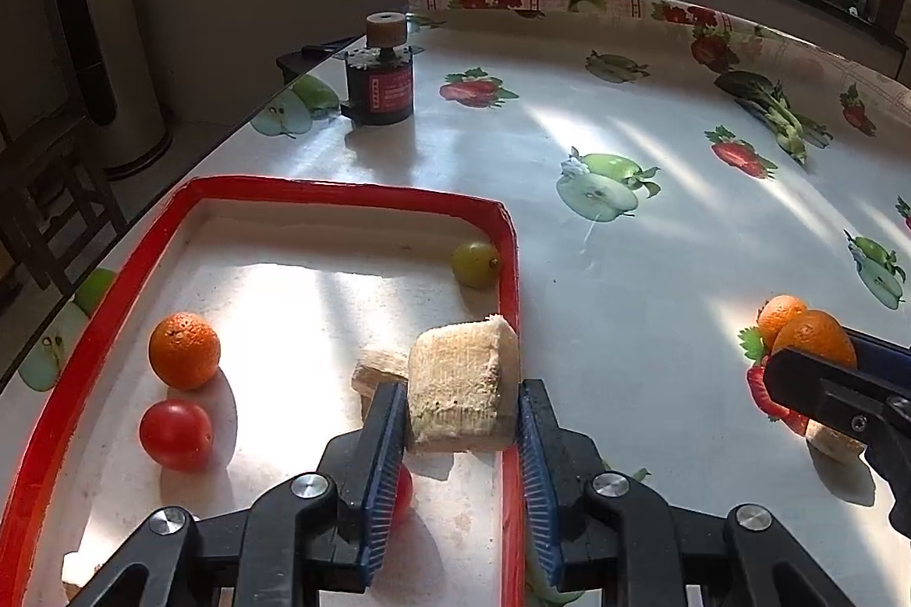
Which way should the wrist camera pan, right or left, to bring the red-rimmed tray at pixel (241, 204) to the middle of the image? Return JSON.
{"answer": "left"}
If the camera moved only as far as the cork stopper is away, would it still fall short of the pale chunk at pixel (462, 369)? Return JSON.
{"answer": "no"}
Does reaching the pale chunk with the camera take a longer move than reaching the cork stopper? Return JSON.
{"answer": "no"}
